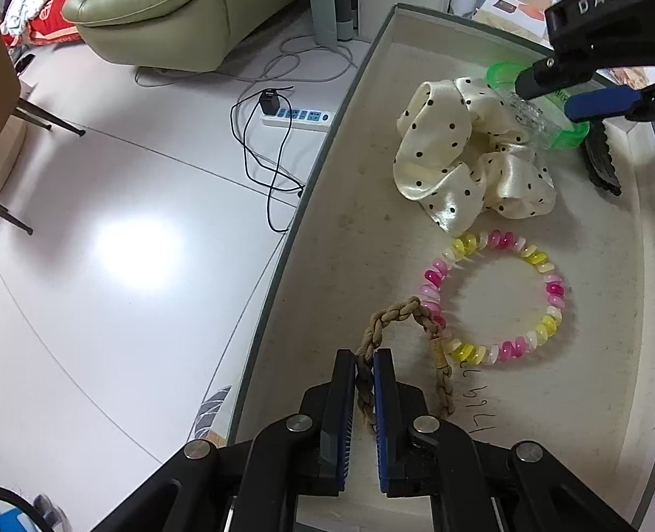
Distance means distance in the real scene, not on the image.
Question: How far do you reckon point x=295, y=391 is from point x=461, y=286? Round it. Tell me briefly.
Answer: Best guess: 9cm.

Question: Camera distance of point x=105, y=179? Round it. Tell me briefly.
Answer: Somewhere near 91cm.

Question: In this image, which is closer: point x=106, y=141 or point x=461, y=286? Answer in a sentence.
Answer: Point x=461, y=286 is nearer.

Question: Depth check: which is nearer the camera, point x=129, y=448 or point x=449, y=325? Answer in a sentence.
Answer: That would be point x=449, y=325.

